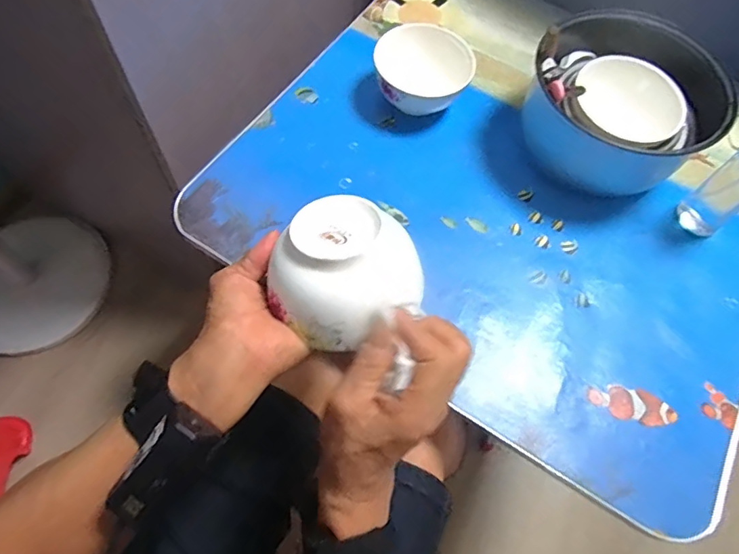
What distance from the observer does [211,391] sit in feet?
1.086

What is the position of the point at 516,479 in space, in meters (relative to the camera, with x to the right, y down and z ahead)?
(0.263, 0.361, 0.946)

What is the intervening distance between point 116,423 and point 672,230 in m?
0.591

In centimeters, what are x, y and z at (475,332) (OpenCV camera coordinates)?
(10.7, 5.6, 52.2)

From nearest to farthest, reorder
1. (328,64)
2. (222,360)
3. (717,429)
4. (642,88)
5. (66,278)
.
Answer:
(222,360)
(717,429)
(642,88)
(328,64)
(66,278)

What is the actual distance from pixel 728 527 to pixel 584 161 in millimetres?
795

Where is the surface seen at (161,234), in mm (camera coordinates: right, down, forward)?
(-412, -84, 993)

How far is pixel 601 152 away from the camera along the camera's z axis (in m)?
0.564

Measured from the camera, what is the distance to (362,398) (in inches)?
12.88

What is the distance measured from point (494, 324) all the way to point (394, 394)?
0.234 m

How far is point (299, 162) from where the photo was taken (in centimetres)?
58.6

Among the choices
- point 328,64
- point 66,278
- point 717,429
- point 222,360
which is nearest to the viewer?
point 222,360

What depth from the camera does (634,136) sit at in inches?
21.46

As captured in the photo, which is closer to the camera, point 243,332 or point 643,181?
point 243,332

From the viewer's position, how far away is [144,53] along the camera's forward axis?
69.5cm

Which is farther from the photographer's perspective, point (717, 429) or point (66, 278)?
point (66, 278)

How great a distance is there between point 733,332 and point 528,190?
0.253 m

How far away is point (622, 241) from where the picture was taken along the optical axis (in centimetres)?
57.8

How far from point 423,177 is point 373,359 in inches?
12.75

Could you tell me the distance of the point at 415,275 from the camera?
1.237ft

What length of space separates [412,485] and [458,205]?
0.987ft

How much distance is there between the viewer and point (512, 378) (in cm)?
49.9

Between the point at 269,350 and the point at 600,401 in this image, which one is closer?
the point at 269,350
